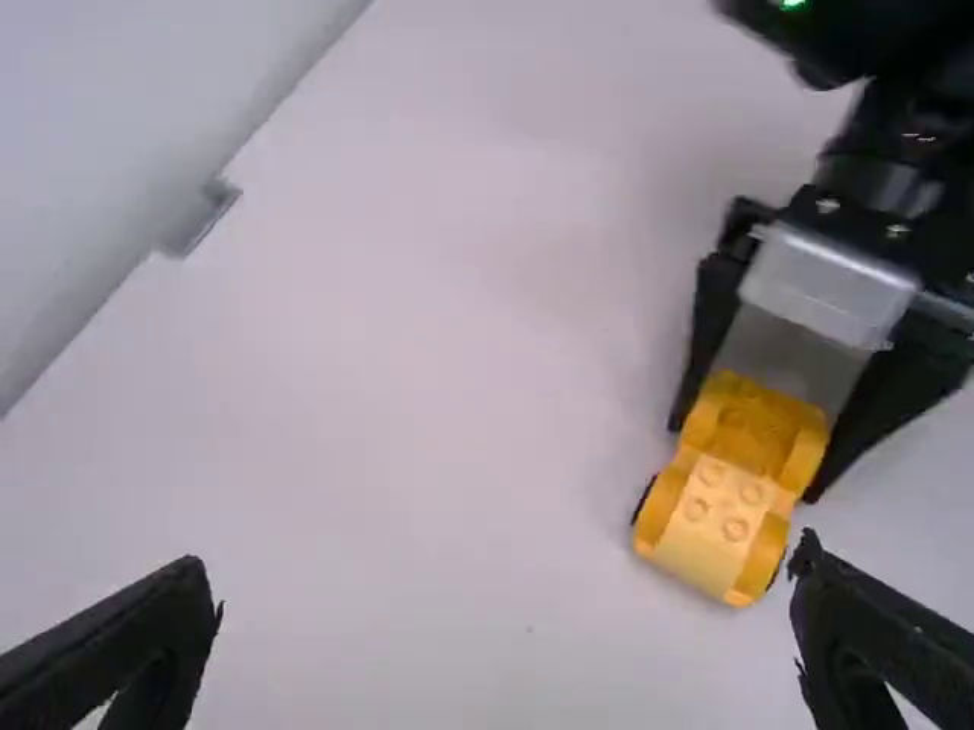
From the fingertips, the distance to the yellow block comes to 164 mm.
